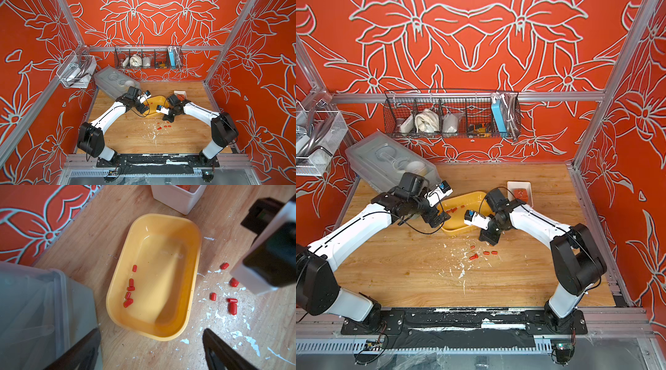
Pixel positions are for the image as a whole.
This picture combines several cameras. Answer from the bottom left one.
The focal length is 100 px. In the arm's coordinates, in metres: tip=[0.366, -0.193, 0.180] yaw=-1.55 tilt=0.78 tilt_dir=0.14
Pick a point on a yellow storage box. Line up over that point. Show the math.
Yellow storage box: at (160, 274)
Going straight down, the gripper lands at: (157, 318)
Error right in the picture ≈ 0.011 m
Error up in the picture ≈ 0.104 m
Picture right, in the arm's axes = (cos(yaw), sin(yaw)) = (cos(-1.55), sin(-1.55)) = (0.021, -1.000)
Picture up, in the arm's axes = (-sin(yaw), cos(yaw)) = (1.000, 0.021)
Move = error right × picture right + error up × picture up = 0.011 × (0.021, -1.000) + 0.104 × (1.000, 0.021) = (0.104, -0.009) m
Target = tip + move = (0.366, -0.193) + (0.104, -0.009) = (0.470, -0.202) m
Distance to move = √(0.104² + (-0.009)²) = 0.104 m
Lined up already (within 0.02 m)? 0.104 ≥ 0.02, so no
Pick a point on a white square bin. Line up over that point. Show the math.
White square bin: at (176, 201)
Going straight down, the gripper lands at: (157, 318)
Error right in the picture ≈ 0.065 m
Error up in the picture ≈ 0.298 m
Picture right, in the arm's axes = (cos(yaw), sin(yaw)) = (cos(-1.55), sin(-1.55)) = (0.021, -1.000)
Picture up, in the arm's axes = (-sin(yaw), cos(yaw)) = (1.000, 0.021)
Move = error right × picture right + error up × picture up = 0.065 × (0.021, -1.000) + 0.298 × (1.000, 0.021) = (0.299, -0.059) m
Target = tip + move = (0.366, -0.193) + (0.299, -0.059) = (0.665, -0.252) m
Distance to move = √(0.299² + (-0.059)²) = 0.305 m
Lined up already (within 0.02 m)? 0.305 ≥ 0.02, so no
